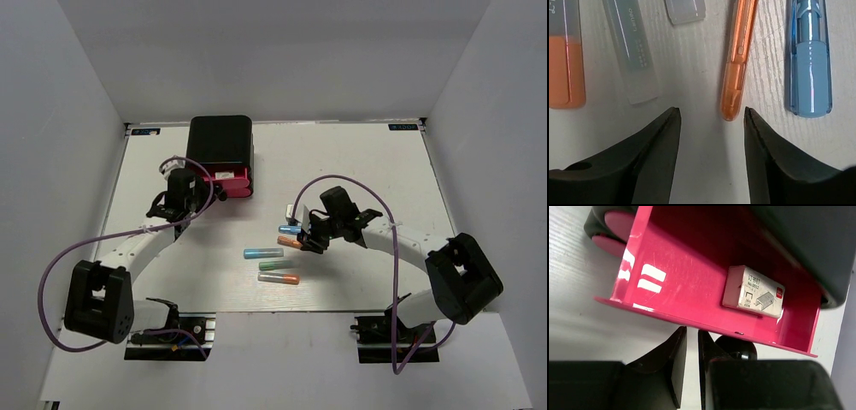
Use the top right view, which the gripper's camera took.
How far does the hand need to go straight ahead to be even with the orange stick at <737, 52>, in cm? Answer in a sentence.
=> The orange stick at <737, 52> is 3.9 centimeters ahead.
Which way must you shift to be aligned with the orange stick at <737, 52>: left or right? Answer in a sentence.
=> The answer is right.
